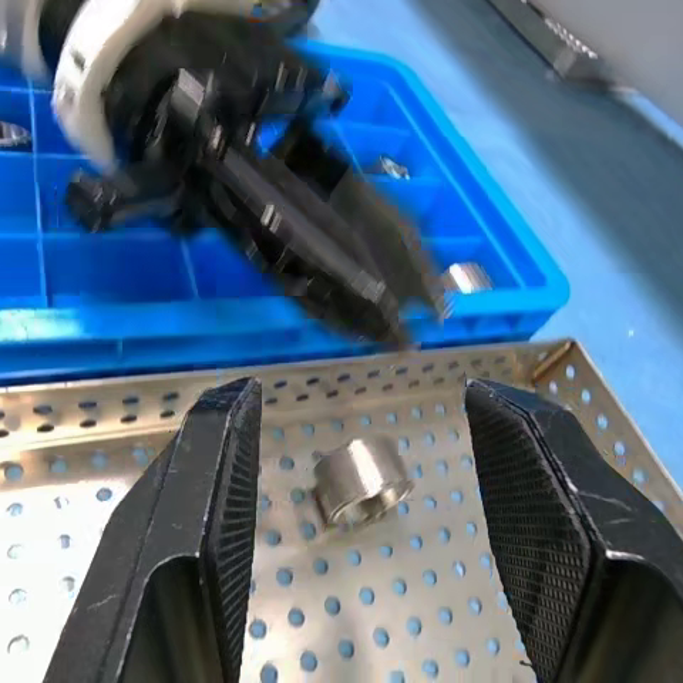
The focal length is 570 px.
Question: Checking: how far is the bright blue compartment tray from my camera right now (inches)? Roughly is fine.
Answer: 8

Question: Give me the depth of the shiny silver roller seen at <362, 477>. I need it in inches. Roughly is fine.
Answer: 8

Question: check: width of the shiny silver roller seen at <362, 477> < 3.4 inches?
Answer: yes

